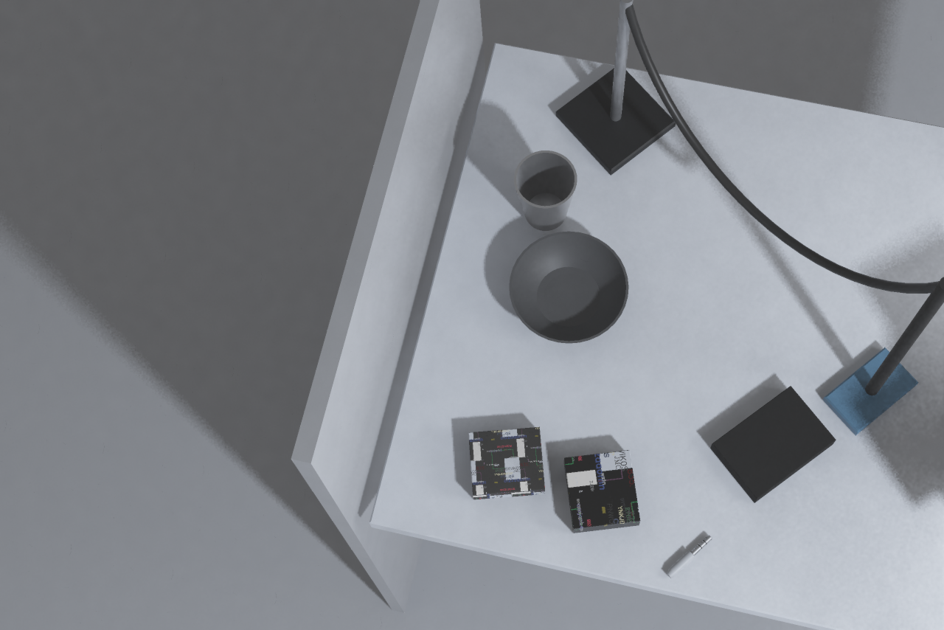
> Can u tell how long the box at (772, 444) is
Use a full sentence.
The physical length of the box at (772, 444) comes to roughly 12 cm.
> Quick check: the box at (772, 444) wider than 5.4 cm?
yes
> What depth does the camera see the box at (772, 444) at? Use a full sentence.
In this image, the depth of the box at (772, 444) is roughly 174 cm.
